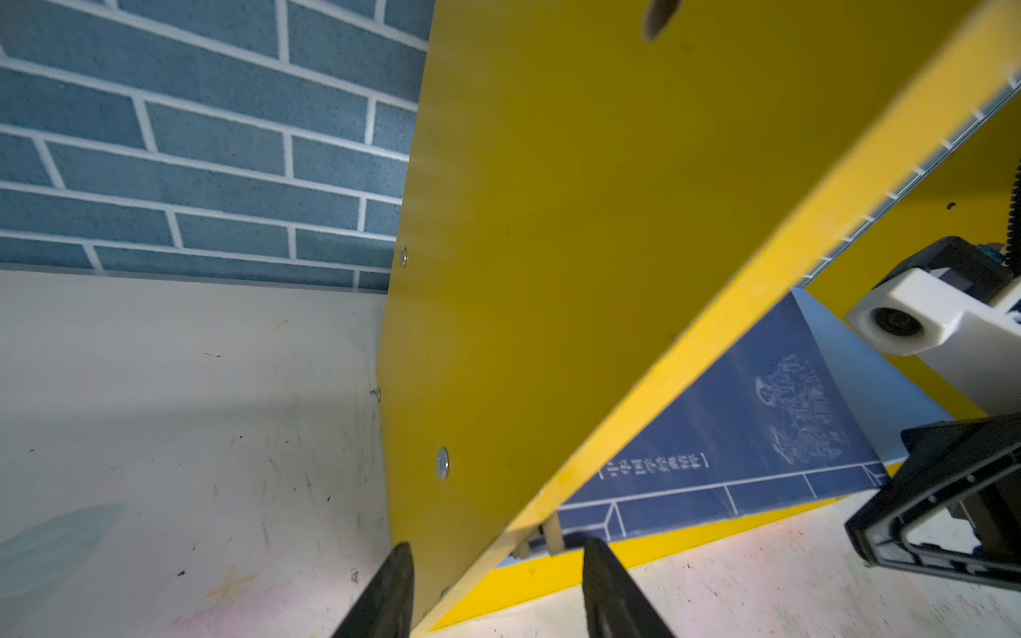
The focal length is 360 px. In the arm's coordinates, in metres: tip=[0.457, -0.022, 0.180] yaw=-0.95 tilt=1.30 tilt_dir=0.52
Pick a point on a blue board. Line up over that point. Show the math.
Blue board: at (756, 444)
Spot straight below the gripper: (493, 556)
Gap right in the image ≈ 0.105 m
Gap up in the image ≈ 0.044 m
Image right, in the arm's axes = (cos(yaw), sin(yaw)) = (cos(-0.95), sin(-0.95)) = (0.582, -0.813)
Image up, in the arm's axes = (-sin(yaw), cos(yaw)) = (0.813, 0.582)
Move = gap right × image right + gap up × image up = 0.105 × (0.582, -0.813) + 0.044 × (0.813, 0.582) = (0.097, -0.060) m
Target = tip + move = (0.457, -0.022) + (0.097, -0.060) = (0.554, -0.082) m
Length of the move = √(0.097² + (-0.060)²) = 0.114 m
Already lined up (within 0.02 m)? 0.114 ≥ 0.02, so no
